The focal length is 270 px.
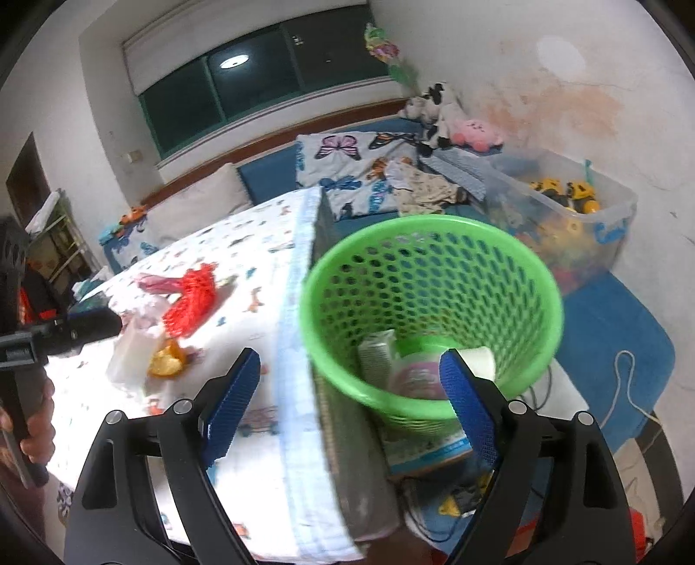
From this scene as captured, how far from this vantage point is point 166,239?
3.885 ft

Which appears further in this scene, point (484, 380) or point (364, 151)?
point (364, 151)

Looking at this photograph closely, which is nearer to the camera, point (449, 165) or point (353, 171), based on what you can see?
point (449, 165)

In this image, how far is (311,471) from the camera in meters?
0.150

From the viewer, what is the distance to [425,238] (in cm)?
36.1

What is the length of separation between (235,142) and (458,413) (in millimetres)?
2190

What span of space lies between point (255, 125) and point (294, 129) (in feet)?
1.767

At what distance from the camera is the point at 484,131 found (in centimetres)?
87.5

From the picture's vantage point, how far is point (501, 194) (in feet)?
2.094

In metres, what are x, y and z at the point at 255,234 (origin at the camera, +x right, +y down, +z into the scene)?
(-0.186, -0.091, 0.502)

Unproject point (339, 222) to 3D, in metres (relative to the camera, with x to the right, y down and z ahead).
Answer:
(-0.045, -0.251, 1.152)

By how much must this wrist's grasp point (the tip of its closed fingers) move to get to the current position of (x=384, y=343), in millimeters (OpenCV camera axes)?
(46, 49, 221)

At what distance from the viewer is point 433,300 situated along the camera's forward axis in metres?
0.419

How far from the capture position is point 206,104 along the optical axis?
1603 mm

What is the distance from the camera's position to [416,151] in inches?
46.28

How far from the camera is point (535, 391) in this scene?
15.03 inches

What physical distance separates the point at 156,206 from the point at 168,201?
4.08 inches

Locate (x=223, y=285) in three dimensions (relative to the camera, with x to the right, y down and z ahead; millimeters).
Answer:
(-195, 8, 380)

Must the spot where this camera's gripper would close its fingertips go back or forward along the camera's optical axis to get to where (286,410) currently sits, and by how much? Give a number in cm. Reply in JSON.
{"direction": "forward", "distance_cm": 6.6}

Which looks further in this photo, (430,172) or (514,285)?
(430,172)

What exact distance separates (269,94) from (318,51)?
1.747 feet

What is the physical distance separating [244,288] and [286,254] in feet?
0.275

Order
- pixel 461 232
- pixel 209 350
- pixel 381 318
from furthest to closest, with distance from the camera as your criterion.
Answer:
1. pixel 381 318
2. pixel 461 232
3. pixel 209 350

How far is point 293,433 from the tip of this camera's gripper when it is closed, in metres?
0.104

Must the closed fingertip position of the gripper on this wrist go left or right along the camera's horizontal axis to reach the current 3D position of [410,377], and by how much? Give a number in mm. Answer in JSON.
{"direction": "right", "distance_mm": 76}

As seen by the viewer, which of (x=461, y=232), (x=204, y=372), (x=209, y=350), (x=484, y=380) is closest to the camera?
(x=484, y=380)

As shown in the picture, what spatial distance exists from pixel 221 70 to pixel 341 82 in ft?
3.257
